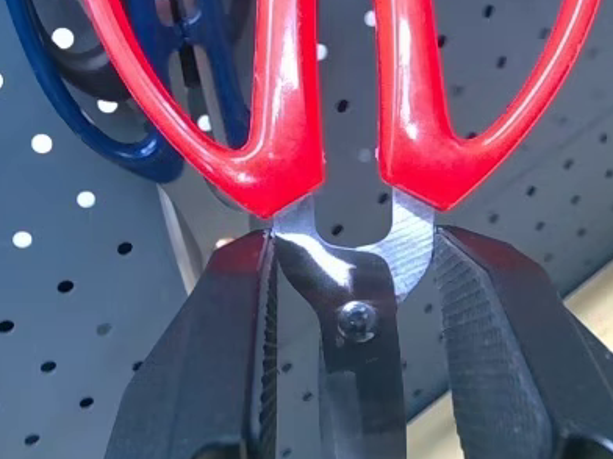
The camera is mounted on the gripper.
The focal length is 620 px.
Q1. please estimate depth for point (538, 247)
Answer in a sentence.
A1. That's 31.0 cm.

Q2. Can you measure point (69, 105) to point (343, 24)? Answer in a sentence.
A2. It comes to 9.4 cm.

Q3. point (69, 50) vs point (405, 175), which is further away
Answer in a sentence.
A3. Point (69, 50) lies farther out.

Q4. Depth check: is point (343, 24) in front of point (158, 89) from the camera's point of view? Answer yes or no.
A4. No.

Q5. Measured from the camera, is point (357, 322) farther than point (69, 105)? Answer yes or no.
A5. No.

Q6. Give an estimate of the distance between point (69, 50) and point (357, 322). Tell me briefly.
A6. Looks like 12.6 cm.

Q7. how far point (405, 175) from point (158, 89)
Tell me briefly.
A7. About 4.0 cm apart.

